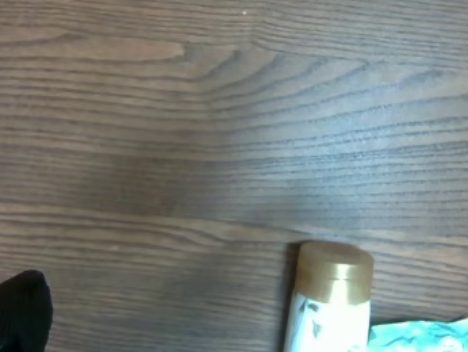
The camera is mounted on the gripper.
> How much more must the gripper move forward for its fingers to be level with the gold cap located at 334,267 (centimetres)? No need to be exact.
13 centimetres
> Need the left-right offset of the gold cap located at 334,267 wrt the fingertips. Use centimetres. No need to be exact.
right: 4 centimetres
